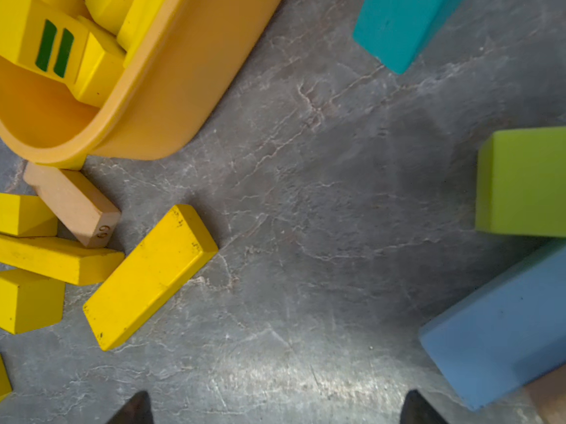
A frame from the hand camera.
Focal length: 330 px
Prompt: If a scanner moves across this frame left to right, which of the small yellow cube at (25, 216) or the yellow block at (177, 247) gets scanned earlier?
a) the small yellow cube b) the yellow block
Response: a)

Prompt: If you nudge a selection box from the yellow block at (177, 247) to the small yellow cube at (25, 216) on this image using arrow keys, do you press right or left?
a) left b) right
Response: a)

